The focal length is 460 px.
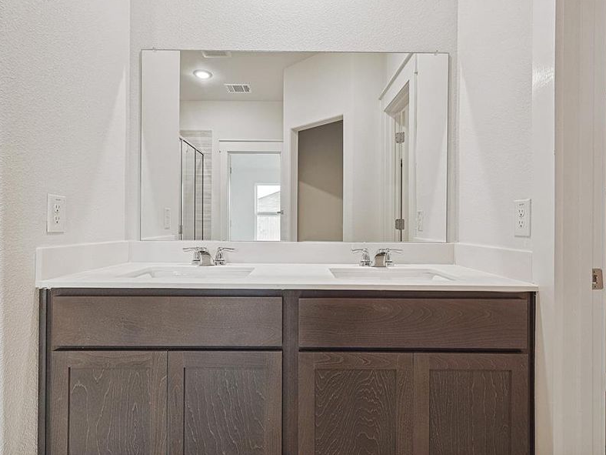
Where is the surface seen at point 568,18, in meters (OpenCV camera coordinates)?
(0.76, -0.60, 1.33)

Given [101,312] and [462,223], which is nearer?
[101,312]

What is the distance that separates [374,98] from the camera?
2082 mm

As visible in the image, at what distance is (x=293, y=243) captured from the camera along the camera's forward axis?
208cm

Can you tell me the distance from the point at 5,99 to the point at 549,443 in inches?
71.1

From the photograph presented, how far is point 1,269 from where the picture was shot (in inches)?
48.6

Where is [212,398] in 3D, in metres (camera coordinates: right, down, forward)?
(-0.28, 0.52, 1.41)

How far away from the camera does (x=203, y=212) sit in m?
2.08

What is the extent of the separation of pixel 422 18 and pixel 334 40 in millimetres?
409

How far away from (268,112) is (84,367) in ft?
4.21

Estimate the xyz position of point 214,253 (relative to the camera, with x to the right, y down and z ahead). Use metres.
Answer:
(-0.40, 0.12, 2.06)

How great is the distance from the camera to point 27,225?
134cm

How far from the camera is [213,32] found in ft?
6.76

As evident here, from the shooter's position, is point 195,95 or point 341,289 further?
point 195,95

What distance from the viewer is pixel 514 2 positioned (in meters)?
1.60

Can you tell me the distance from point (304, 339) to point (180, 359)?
0.38m

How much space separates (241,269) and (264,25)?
1.09m

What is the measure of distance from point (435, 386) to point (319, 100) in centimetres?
130

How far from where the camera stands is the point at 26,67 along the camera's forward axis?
133 centimetres

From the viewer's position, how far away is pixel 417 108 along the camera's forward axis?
2.08 meters
